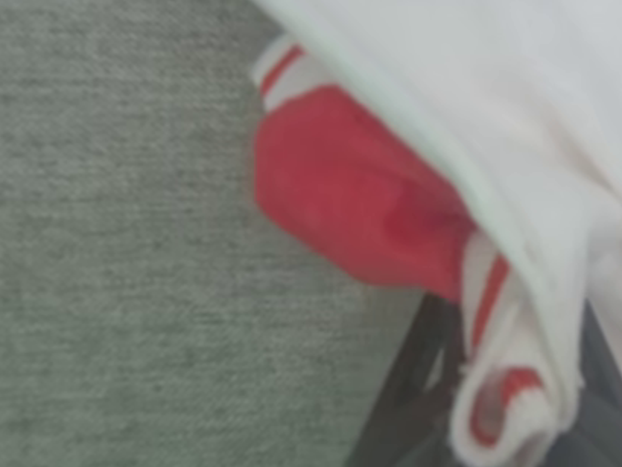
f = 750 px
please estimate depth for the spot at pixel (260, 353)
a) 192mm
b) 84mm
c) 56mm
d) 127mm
d)
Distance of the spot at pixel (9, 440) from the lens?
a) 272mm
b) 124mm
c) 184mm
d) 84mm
b)
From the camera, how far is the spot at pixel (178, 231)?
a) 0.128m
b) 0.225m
a)
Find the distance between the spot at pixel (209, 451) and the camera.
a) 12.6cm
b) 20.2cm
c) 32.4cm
a)
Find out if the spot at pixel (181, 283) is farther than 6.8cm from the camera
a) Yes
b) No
a)
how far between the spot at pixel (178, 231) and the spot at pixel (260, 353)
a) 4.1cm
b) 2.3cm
b)
